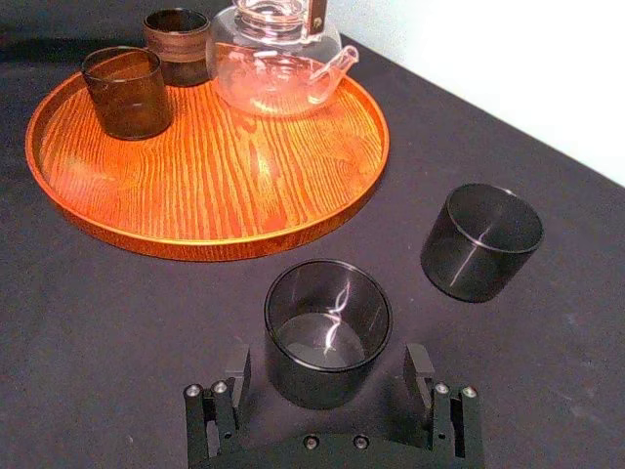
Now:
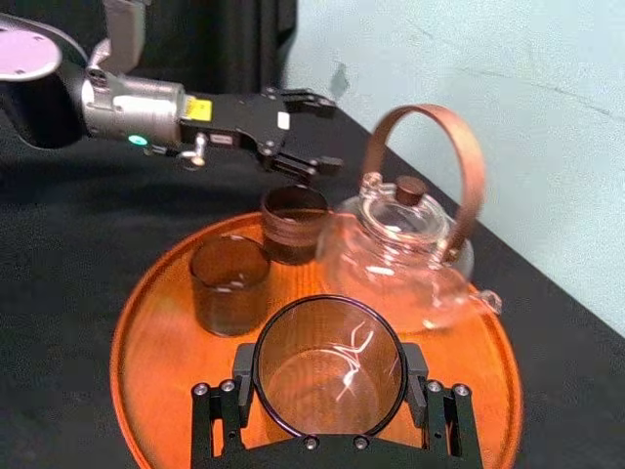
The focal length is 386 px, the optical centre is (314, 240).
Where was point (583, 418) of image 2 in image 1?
[439, 151]
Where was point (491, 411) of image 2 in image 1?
[370, 155]
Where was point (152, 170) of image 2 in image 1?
[14, 27]
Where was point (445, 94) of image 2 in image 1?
out of view
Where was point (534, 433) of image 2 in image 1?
[403, 164]
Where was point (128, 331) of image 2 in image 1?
[39, 148]
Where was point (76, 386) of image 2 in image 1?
[1, 192]
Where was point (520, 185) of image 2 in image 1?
out of view
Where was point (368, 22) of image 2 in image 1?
out of view
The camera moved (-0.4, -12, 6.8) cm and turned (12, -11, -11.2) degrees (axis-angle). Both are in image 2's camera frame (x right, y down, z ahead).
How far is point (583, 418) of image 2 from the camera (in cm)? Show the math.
Match in image 1: (439, 151)
Lens distortion: small
With the camera's turn undone = (439, 151) rotated by (-12, 11, 11.2) degrees = (532, 264)
Parallax in y = 264 - 418 = -154 px
Pixels from centre = 264 - 240 = 24 px
Depth = (focal length * move down - pixels from centre * move ahead) / parallax = (386 * (-12) - 24 * 6.8) / (-154) = (-4632 - 163.2) / (-154) = -4795.2 / (-154) = 31.1 cm
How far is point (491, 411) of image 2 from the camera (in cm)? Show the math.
Match in image 1: (370, 155)
Lens distortion: small
With the camera's turn undone = (370, 155) rotated by (-12, 11, 11.2) degrees = (455, 255)
Parallax in y = 255 - 411 = -156 px
Pixels from centre = 255 - 240 = 15 px
Depth = (focal length * move down - pixels from centre * move ahead) / parallax = (386 * (-12) - 15 * 6.8) / (-156) = (-4632 - 102) / (-156) = -4734 / (-156) = 30.3 cm
